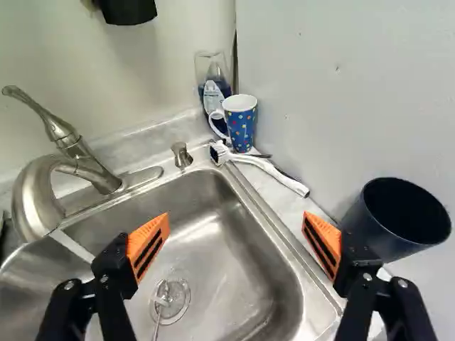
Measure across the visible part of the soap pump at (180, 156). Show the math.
True size ≈ 7.5 cm
Edge pixels: (175, 143), (186, 167)
Apparent size = √((186 − 175)² + (167 − 143)²) = 26 px
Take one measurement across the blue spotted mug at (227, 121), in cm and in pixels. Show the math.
True size ≈ 12.6 cm
Edge pixels: (208, 119), (255, 124)
Apparent size = √((255 − 208)² + (124 − 119)²) = 47 px
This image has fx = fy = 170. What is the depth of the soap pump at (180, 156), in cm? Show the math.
Depth = focal length × true size ÷ apparent size = 170 × 7.5 ÷ 26 = 49.0 cm
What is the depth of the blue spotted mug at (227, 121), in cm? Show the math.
Depth = focal length × true size ÷ apparent size = 170 × 12.6 ÷ 47 = 45.6 cm
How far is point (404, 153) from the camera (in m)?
0.20
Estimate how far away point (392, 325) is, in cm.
9.2
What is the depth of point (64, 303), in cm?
8.9
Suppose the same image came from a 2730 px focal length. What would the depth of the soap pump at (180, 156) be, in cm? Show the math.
Depth = focal length × true size ÷ apparent size = 2730 × 7.5 ÷ 26 = 787.5 cm
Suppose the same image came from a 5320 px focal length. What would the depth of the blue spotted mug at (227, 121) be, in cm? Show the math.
Depth = focal length × true size ÷ apparent size = 5320 × 12.6 ÷ 47 = 1426.2 cm
